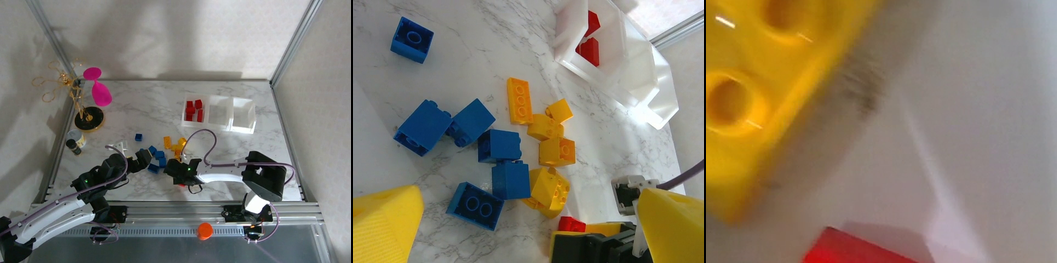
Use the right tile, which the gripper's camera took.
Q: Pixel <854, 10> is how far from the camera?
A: 2.8 inches
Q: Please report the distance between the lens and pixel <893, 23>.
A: 3.5 inches
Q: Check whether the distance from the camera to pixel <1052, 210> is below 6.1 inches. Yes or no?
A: Yes
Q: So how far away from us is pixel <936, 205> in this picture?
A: 3.6 inches
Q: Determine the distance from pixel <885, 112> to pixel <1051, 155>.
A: 1.3 inches
